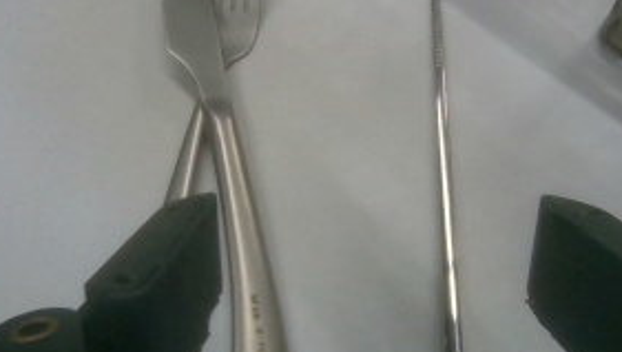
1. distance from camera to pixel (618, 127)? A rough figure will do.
0.17 m
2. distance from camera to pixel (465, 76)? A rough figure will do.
0.19 m
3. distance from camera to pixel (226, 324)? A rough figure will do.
0.15 m
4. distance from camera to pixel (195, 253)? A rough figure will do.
0.09 m
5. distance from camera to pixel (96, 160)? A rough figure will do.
0.19 m
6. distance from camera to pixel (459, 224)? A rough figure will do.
0.16 m
